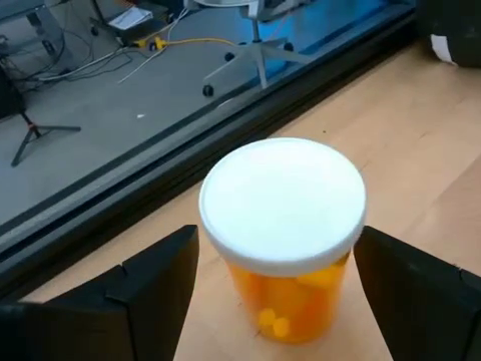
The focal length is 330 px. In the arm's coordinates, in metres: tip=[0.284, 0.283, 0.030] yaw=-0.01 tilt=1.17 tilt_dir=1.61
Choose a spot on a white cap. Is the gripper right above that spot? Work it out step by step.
White cap: pixel (282, 197)
Going straight down, the gripper lands at: (267, 240)
Error right in the image ≈ 0.005 m
Error up in the image ≈ -0.008 m (measured parallel to the ground, though from here the point appears above the landing spot)
Image right, in the arm's axes = (cos(yaw), sin(yaw)) = (cos(-0.01), sin(-0.01)) = (1.000, -0.010)
Image up, in the arm's axes = (-sin(yaw), cos(yaw)) = (0.010, 1.000)
Move = error right * image right + error up * image up = 0.005 * (1.000, -0.010) + (-0.008) * (0.010, 1.000) = (0.005, -0.008) m
New position = tip + move = (0.284, 0.283) + (0.005, -0.008) = (0.289, 0.275) m
Distance to move = sqrt(0.005^2 + (-0.008)^2) = 0.009 m
Lined up (within 0.02 m)? 0.009 < 0.02, so yes
